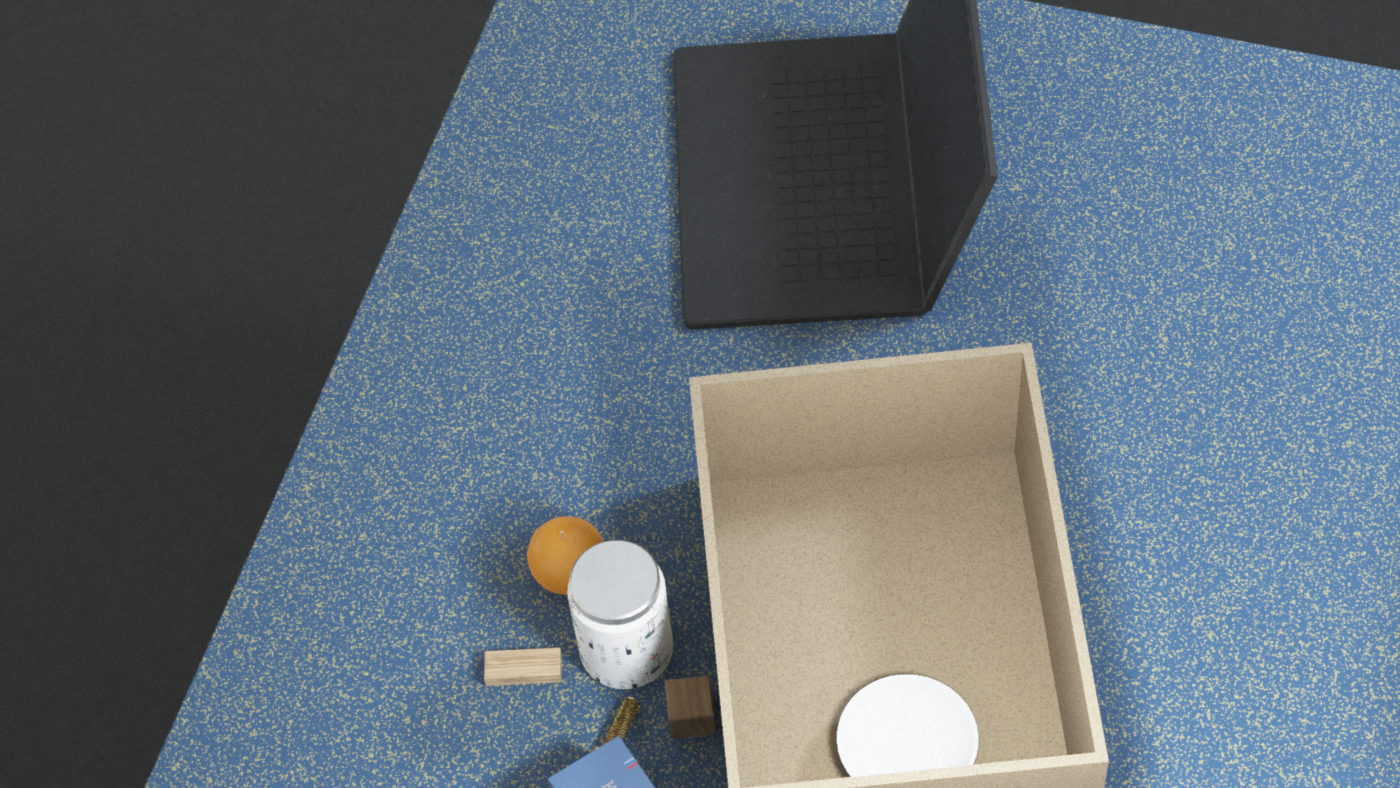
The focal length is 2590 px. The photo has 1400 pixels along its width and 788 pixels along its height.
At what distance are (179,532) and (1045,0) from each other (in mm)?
1450

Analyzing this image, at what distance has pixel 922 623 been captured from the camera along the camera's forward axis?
7.559ft

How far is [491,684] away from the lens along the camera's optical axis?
90.38 inches

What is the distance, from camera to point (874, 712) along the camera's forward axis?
224.5 centimetres

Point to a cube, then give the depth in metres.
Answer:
[690,707], 2.233 metres

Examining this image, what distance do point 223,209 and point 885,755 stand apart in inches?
67.88

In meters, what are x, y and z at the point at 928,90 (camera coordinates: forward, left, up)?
(2.521, -0.222, 0.295)

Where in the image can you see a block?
(523, 666)

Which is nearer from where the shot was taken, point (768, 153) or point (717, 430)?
point (717, 430)

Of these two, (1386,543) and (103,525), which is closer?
(1386,543)

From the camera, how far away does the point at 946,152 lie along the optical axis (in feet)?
8.009

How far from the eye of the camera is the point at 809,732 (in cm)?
225.3

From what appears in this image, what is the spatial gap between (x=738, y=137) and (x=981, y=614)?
0.582m

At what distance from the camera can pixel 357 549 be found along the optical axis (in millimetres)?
2382

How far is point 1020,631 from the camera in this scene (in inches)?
90.32

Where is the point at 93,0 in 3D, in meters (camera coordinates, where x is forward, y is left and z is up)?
(3.860, 0.904, 0.586)

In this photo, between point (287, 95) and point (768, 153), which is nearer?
point (768, 153)

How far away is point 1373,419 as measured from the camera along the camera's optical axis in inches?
94.29

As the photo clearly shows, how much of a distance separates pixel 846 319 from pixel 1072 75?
378 mm
